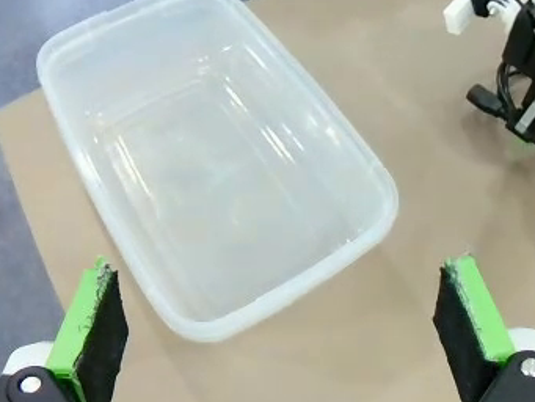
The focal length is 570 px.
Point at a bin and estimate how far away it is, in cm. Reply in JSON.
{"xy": [212, 156], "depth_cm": 58.3}
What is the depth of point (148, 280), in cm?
39.5
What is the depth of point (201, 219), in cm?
54.5
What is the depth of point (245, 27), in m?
0.55
